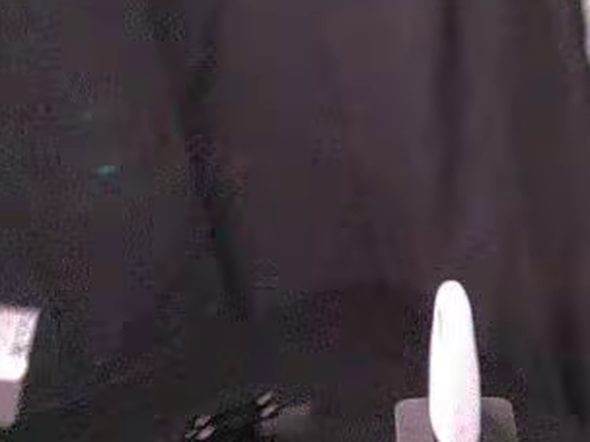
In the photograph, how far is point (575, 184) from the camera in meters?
0.891

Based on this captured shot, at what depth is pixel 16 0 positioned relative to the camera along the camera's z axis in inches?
30.18

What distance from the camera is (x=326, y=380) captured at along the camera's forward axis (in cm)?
78.3

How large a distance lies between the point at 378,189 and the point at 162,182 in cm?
25.1

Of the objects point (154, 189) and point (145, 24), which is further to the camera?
point (154, 189)

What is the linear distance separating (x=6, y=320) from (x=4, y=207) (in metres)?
0.468

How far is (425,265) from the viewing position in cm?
95.4

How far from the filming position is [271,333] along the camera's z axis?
2.945 feet

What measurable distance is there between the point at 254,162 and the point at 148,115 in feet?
0.415

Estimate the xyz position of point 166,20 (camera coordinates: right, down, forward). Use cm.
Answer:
(-13.3, -21.0, 80.6)

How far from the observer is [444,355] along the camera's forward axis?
152 millimetres

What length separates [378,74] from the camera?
0.871 m

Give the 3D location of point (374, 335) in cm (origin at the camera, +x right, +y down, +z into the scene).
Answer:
(8.7, 12.2, 83.9)

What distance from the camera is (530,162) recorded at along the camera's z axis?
90.3 cm

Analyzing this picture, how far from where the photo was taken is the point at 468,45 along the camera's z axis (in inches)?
33.95

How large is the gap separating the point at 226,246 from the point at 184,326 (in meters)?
0.107

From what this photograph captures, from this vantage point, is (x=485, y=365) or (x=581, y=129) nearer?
(x=485, y=365)

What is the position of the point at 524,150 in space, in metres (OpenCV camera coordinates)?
(0.277, -0.084, 0.899)

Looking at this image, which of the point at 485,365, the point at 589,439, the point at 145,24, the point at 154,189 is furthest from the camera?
the point at 154,189

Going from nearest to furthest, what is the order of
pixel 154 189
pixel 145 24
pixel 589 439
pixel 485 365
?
1. pixel 589 439
2. pixel 485 365
3. pixel 145 24
4. pixel 154 189

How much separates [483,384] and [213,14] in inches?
18.32

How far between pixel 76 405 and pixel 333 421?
300 mm

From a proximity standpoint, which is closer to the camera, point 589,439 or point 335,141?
point 589,439
